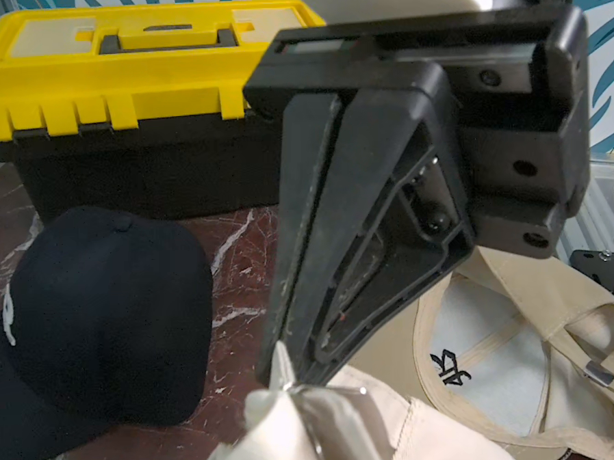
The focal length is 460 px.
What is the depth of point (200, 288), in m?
0.367
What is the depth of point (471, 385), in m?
0.404
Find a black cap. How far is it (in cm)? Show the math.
Pixel: (89, 356)
Edges: (29, 248), (85, 442)
Apparent span = sqrt((85 - 29)**2 + (442 - 248)**2) = 202 px
Real span ~ 14.8 cm
Depth = focal length * real span / apparent span = 460 * 14.8 / 202 = 33.7 cm
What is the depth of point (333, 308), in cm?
12.5
